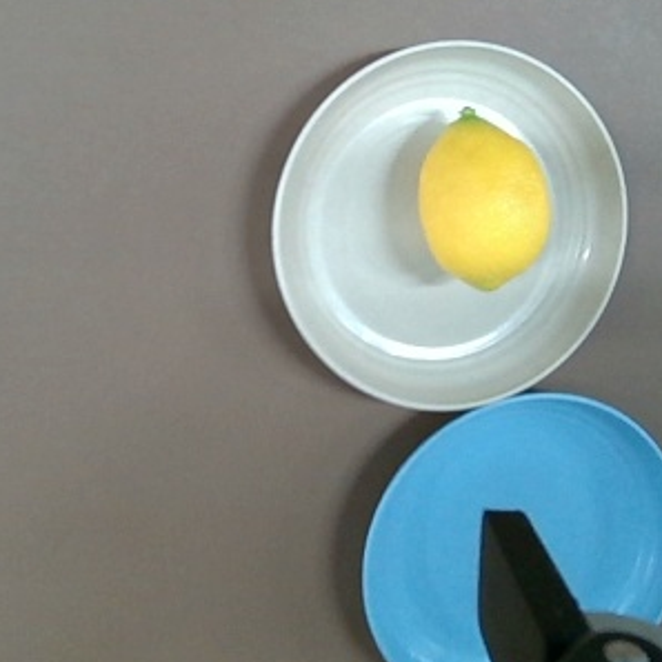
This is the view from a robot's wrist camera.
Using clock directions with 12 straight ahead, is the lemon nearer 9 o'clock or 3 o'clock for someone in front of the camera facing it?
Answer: 9 o'clock
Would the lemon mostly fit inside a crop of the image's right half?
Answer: yes
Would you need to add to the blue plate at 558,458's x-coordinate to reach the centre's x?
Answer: no
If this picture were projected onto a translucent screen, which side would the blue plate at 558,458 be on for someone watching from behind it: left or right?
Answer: left
